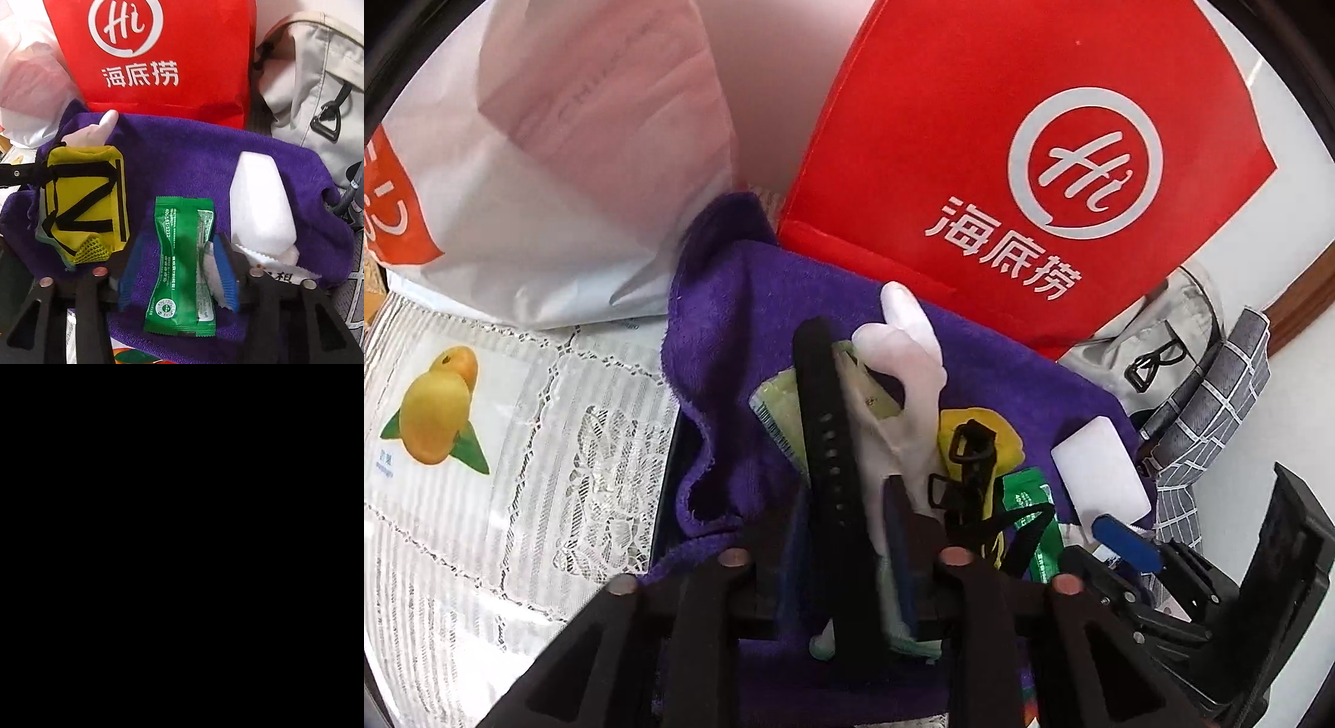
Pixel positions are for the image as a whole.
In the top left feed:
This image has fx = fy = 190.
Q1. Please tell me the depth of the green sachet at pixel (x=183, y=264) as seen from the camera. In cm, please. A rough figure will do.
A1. 14 cm, roughly.

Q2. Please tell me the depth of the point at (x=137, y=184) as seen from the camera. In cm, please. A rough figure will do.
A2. 20 cm, roughly.

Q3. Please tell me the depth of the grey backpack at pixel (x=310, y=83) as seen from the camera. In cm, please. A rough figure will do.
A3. 13 cm, roughly.

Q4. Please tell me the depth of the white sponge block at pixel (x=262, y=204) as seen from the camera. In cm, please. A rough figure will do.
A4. 11 cm, roughly.

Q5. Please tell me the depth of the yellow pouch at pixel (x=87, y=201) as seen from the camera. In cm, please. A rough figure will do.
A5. 14 cm, roughly.

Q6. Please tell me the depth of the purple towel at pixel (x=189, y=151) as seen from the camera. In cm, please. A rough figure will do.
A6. 21 cm, roughly.

